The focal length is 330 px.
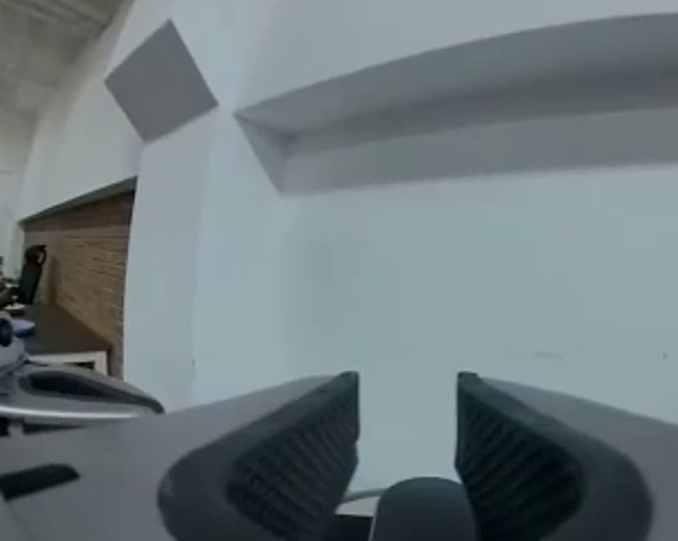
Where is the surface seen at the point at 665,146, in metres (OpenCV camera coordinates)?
(0.459, -0.161, 0.310)

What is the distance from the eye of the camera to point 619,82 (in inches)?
13.32

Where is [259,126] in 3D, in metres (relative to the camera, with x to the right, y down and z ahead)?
(-0.187, -0.314, 0.710)

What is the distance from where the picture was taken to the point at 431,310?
21.58 inches

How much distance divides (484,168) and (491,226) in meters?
0.097

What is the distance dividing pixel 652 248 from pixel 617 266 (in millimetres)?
58

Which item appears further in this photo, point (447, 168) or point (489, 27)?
point (447, 168)

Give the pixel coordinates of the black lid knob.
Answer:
(420,537)

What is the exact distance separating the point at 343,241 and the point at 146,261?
1.597ft

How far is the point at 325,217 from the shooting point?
690 millimetres

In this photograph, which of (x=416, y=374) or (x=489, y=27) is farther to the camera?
(x=416, y=374)

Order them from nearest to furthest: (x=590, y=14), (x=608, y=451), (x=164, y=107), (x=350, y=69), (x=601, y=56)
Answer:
1. (x=608, y=451)
2. (x=590, y=14)
3. (x=601, y=56)
4. (x=350, y=69)
5. (x=164, y=107)

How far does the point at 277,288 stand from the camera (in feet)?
2.537

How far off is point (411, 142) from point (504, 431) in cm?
56.5

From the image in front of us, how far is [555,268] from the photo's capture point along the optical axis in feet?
1.392

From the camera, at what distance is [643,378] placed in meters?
0.347

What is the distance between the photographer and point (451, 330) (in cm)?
52.7

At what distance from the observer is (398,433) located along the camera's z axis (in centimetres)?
58.5
